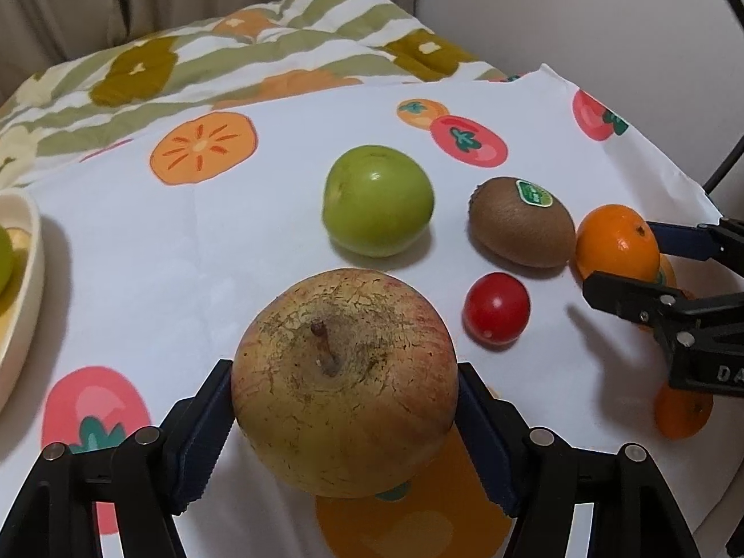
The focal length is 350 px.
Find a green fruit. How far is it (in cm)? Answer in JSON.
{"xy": [377, 208], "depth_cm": 14.7}
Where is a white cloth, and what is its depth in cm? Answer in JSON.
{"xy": [245, 244], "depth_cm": 17.9}
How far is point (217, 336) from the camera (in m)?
0.152
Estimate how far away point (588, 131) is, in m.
0.251
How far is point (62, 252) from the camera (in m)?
0.174
